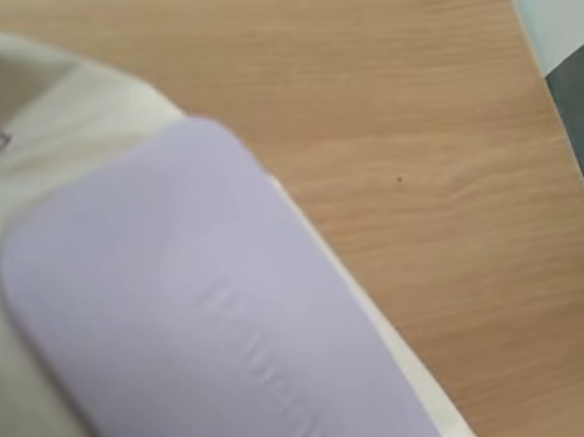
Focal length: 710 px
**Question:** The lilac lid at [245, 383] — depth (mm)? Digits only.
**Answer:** 132

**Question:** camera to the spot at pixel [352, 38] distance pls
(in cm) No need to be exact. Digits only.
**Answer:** 31

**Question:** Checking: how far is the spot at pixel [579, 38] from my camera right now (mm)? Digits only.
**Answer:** 345

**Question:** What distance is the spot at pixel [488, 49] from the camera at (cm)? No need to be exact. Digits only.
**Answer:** 35

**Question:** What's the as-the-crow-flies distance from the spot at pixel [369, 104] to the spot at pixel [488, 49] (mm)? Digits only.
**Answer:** 84

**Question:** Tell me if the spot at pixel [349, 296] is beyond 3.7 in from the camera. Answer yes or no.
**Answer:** Yes

